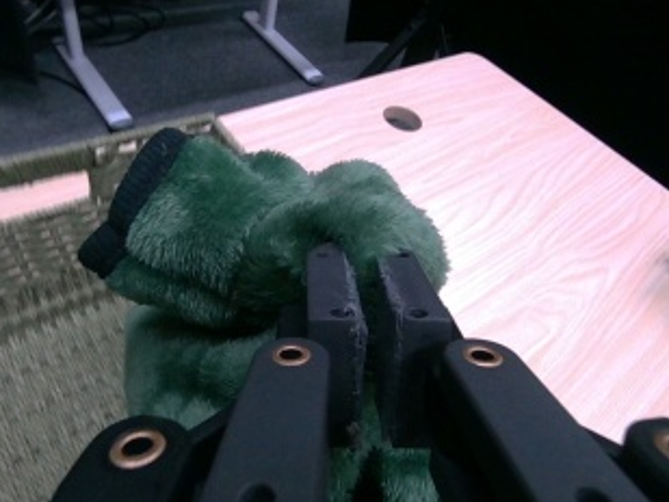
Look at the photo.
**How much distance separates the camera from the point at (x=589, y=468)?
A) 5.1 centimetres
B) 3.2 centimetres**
A) 5.1 centimetres

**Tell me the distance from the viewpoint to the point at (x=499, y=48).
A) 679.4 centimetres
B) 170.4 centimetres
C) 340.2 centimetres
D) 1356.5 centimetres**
B) 170.4 centimetres

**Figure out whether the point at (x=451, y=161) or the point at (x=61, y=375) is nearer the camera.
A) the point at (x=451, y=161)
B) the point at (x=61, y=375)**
B) the point at (x=61, y=375)

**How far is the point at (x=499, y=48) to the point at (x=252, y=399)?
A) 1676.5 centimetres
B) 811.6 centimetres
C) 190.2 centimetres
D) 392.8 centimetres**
C) 190.2 centimetres

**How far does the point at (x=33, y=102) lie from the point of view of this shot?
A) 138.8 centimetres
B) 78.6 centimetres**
A) 138.8 centimetres

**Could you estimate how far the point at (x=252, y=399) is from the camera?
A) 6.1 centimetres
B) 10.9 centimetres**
A) 6.1 centimetres

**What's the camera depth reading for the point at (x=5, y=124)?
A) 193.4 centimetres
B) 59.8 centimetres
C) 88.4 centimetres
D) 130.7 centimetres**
D) 130.7 centimetres

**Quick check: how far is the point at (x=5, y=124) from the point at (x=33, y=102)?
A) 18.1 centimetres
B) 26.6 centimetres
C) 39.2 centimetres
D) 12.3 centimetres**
D) 12.3 centimetres

